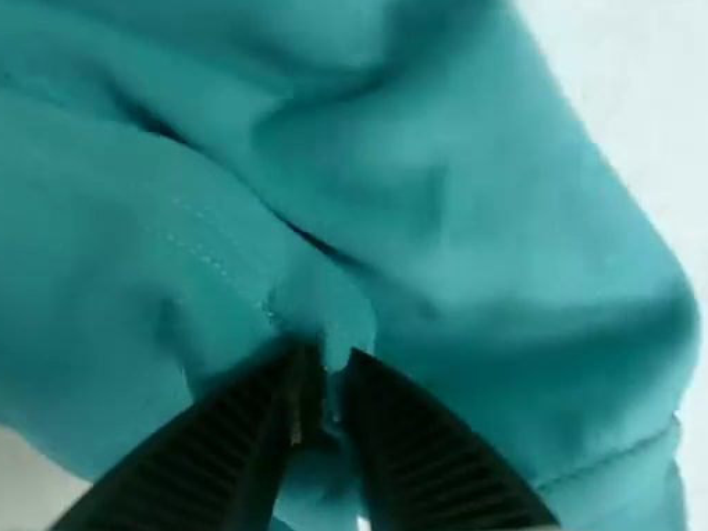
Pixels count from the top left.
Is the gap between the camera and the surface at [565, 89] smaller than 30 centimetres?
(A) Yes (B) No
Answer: (A) Yes
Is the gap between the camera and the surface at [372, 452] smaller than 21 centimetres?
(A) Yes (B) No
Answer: (A) Yes
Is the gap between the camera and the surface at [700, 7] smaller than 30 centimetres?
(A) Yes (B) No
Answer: (A) Yes
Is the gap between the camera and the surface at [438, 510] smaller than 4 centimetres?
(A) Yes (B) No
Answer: (B) No
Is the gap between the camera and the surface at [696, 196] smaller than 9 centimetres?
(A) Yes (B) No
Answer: (B) No
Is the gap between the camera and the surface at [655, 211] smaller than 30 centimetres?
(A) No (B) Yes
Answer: (B) Yes
